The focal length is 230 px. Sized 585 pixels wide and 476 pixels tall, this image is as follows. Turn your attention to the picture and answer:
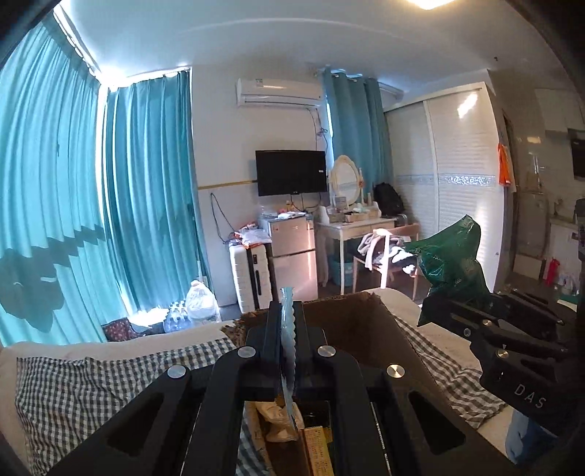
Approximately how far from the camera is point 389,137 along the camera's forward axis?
2378mm

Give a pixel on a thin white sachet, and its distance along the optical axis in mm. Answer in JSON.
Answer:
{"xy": [287, 352], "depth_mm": 85}

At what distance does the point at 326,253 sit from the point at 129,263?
203.4cm

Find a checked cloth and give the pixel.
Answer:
(91,381)

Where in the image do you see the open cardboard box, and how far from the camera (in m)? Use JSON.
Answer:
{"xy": [366, 322], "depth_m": 0.359}

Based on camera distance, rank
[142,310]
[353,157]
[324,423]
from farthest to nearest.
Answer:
1. [353,157]
2. [142,310]
3. [324,423]

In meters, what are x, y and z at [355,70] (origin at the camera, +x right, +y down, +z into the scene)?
(0.861, -2.176, 1.957)

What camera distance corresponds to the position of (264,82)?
171.1 centimetres

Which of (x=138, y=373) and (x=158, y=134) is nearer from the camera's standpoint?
(x=138, y=373)

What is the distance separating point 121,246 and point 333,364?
2293mm

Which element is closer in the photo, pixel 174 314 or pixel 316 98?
pixel 174 314

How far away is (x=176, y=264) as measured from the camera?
201.3 cm

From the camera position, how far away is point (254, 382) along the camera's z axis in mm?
69

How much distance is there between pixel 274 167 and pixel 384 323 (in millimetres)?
1931

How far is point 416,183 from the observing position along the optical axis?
7.255ft

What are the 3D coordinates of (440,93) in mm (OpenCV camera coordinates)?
(1613, -1629, 1456)

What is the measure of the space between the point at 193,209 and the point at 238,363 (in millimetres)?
2108

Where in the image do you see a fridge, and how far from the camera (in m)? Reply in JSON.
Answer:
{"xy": [292, 252], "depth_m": 1.918}

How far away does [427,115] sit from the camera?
68.36 inches

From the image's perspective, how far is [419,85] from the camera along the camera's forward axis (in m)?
2.074

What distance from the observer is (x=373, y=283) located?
1.946 m
